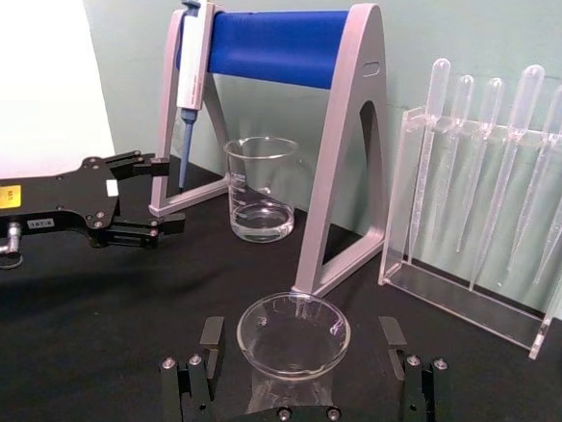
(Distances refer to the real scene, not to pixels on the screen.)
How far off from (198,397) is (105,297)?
0.31 m

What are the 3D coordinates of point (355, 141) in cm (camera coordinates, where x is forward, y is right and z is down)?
(46.1, 9.1, -8.5)

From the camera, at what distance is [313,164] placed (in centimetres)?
53.3

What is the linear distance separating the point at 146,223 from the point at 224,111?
1.202ft

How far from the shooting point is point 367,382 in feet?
0.98

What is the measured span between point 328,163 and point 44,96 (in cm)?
83.3

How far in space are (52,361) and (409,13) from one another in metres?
0.46

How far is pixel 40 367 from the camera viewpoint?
1.021ft

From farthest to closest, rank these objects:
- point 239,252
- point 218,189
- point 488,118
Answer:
point 218,189 > point 239,252 > point 488,118

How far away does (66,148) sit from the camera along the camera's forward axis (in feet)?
3.12

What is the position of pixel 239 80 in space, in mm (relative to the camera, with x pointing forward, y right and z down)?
(579, -64, -200)

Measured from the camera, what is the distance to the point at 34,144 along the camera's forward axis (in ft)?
2.95

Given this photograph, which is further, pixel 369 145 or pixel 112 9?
pixel 112 9

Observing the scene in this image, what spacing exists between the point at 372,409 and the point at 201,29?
410mm

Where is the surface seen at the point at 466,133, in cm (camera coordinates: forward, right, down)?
(31.3, 15.5, -6.5)

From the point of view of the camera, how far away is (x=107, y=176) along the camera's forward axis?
0.33 m

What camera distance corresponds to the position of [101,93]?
3.139ft

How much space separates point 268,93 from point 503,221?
1.131ft

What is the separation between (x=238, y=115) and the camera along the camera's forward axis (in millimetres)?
610

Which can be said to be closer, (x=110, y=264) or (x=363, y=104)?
(x=363, y=104)

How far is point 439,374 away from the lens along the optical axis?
13.1 cm

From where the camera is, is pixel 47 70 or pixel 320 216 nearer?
pixel 320 216

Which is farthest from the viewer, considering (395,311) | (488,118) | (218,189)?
(218,189)
